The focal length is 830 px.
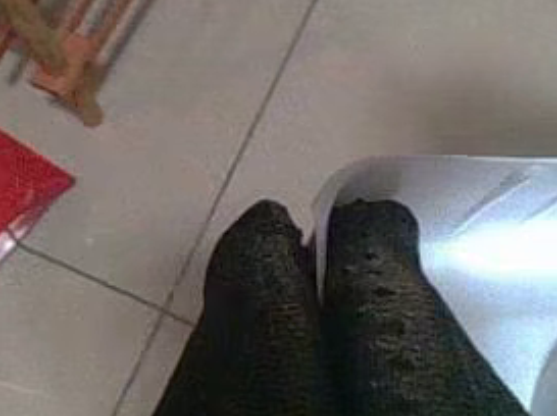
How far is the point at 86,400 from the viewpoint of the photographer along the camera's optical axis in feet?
2.09

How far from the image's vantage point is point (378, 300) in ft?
0.23

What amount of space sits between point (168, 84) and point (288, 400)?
674mm

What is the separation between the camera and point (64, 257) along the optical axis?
0.68 m

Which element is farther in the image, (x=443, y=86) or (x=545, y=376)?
(x=443, y=86)

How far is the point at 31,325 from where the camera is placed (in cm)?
65.8

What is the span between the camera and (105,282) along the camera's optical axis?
0.67 metres

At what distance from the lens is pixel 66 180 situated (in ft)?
2.24

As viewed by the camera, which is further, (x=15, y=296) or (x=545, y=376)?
(x=15, y=296)

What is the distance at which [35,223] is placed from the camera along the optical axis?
683mm

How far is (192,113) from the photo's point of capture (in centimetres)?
70.6

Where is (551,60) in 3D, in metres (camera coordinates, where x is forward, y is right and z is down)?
(0.695, 0.228, -0.124)

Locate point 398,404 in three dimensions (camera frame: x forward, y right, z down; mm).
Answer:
(62, 9, 15)

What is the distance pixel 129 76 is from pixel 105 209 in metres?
0.12

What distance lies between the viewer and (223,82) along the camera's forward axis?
713mm

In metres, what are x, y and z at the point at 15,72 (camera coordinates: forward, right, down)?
(0.726, -0.236, -0.122)

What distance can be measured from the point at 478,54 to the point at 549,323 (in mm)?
610

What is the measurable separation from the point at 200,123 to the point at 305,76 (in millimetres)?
99

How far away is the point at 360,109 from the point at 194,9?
0.18 meters

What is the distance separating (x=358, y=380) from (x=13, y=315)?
0.64 meters

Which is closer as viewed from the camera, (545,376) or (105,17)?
(545,376)
